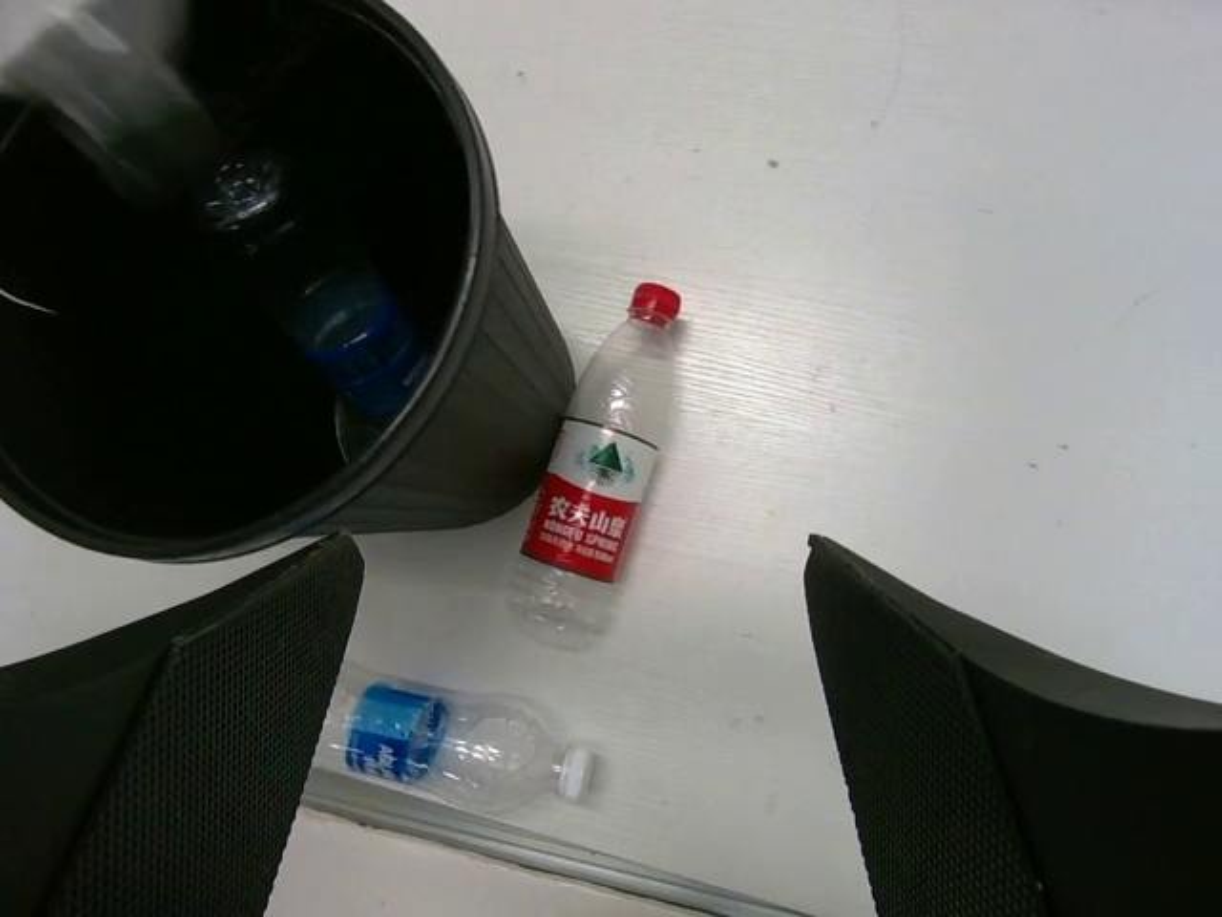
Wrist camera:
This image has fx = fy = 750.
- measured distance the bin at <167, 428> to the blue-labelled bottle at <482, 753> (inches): 10.9
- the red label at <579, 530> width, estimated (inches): 2.3
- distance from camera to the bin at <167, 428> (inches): 14.9
